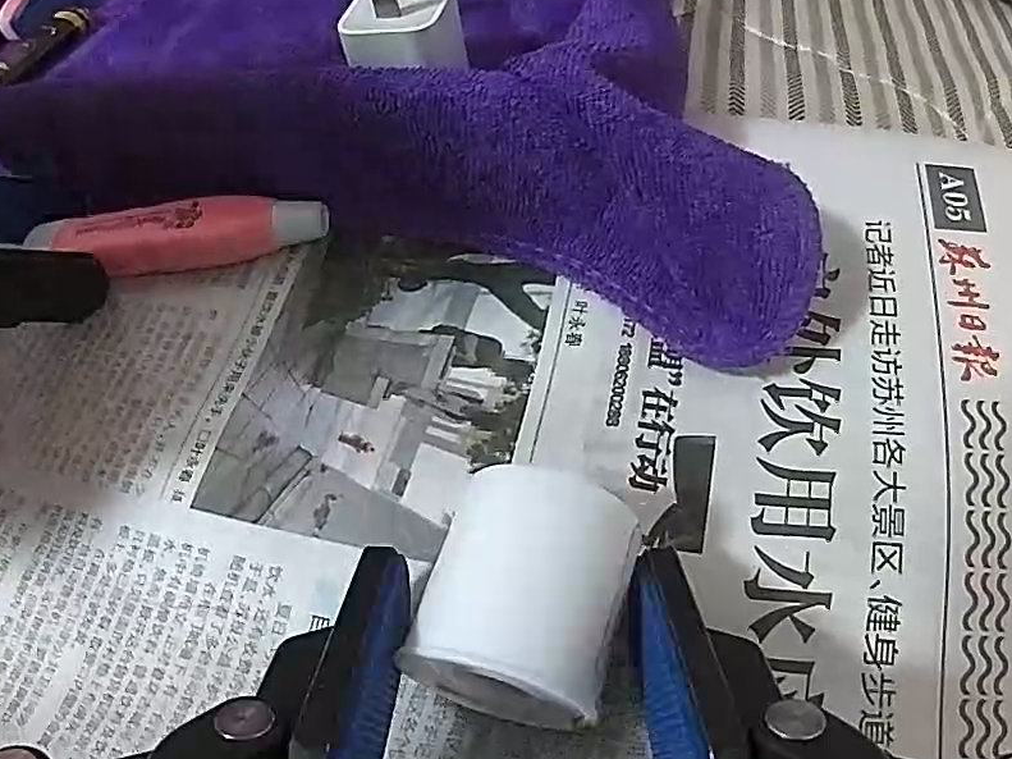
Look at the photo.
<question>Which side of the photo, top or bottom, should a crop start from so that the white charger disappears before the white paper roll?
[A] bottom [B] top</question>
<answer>B</answer>
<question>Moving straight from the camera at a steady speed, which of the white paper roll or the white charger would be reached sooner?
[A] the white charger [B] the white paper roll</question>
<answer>B</answer>
